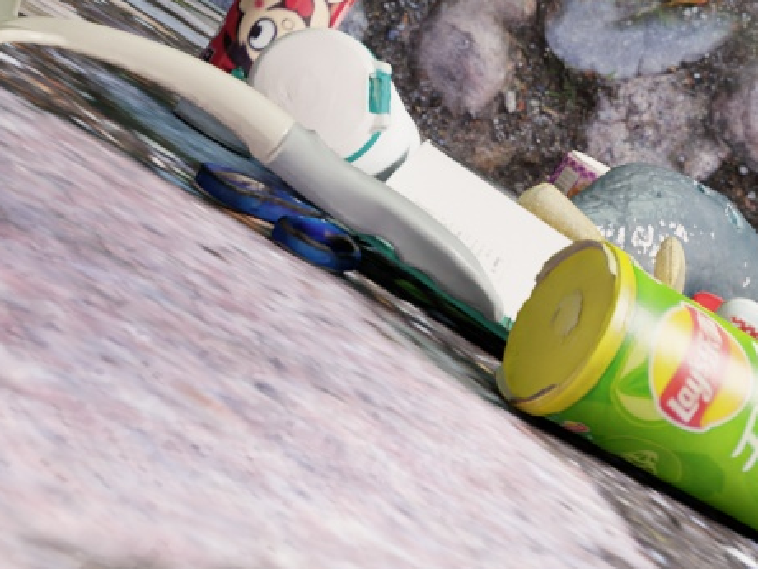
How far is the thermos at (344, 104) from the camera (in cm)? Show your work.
Opposite edges: (274, 41), (411, 151)
Physical size parallel to the image plane: about 8.7 cm
Size in pixels = sqrt((411 - 274)^2 + (151 - 41)^2) = 176 px
Focal length: about 1510 px
Depth = focal length * physical size / size in pixels = 1510 * 8.7 / 176 = 74.6 cm
